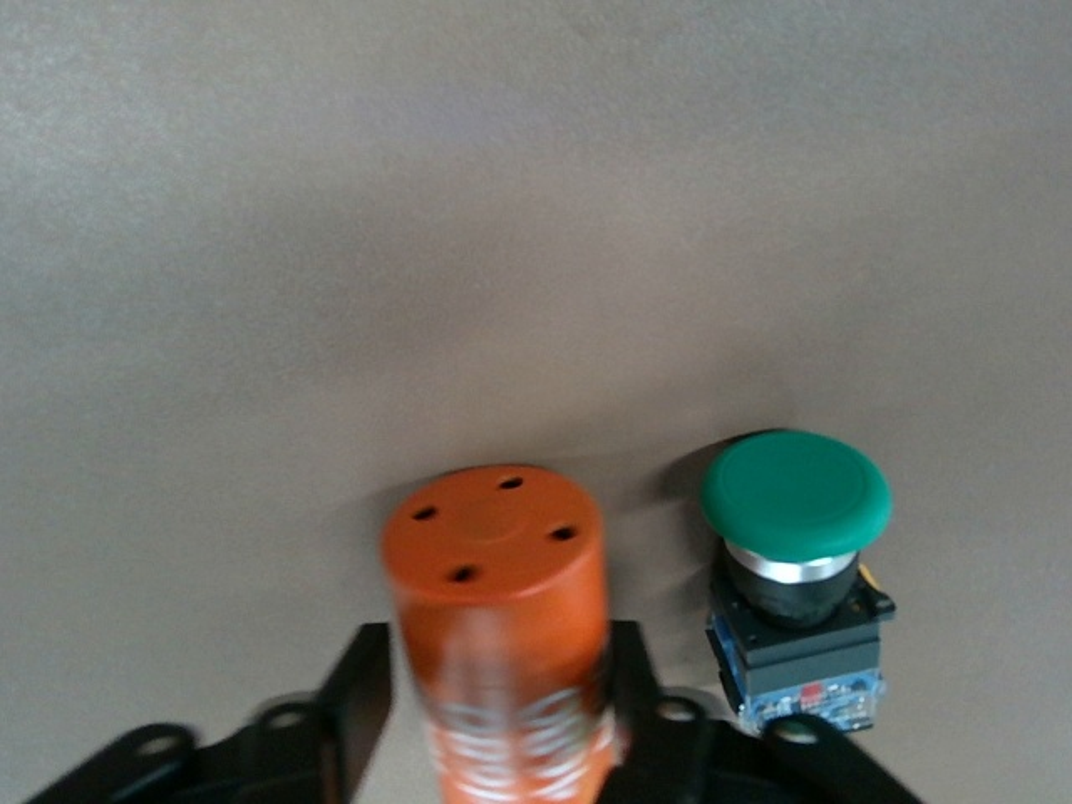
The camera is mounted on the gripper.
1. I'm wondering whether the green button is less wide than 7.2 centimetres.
yep
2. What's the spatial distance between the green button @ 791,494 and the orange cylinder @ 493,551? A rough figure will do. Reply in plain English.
Best guess: 6 centimetres.
